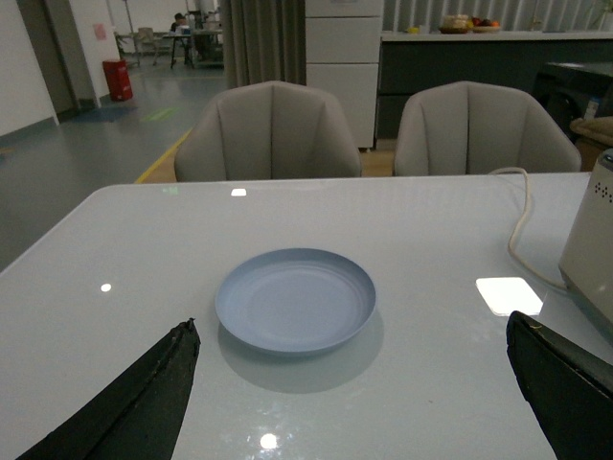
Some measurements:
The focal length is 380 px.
How far would my fingertips travel in a straight line to get to the plate at (290, 302)?
Answer:
396 millimetres
